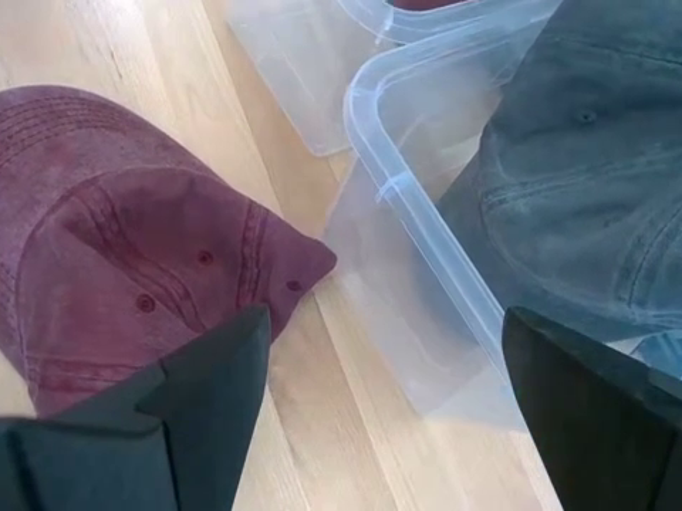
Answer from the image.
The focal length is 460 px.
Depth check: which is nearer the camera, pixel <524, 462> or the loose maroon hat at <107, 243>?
The loose maroon hat at <107, 243>
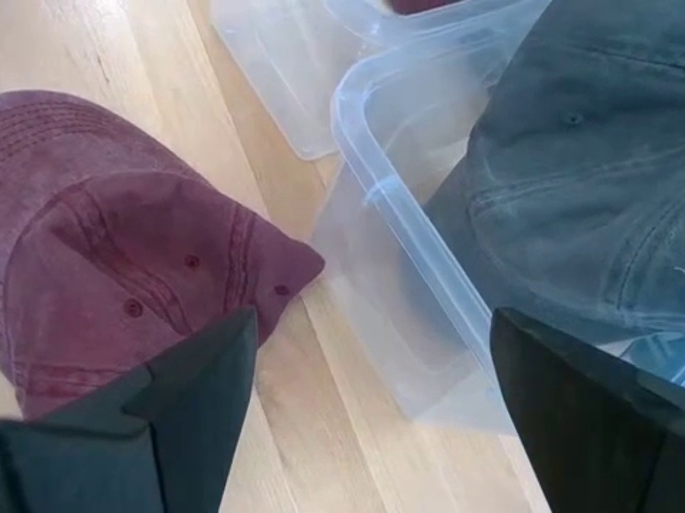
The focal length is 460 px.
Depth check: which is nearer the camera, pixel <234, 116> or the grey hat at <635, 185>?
The grey hat at <635, 185>
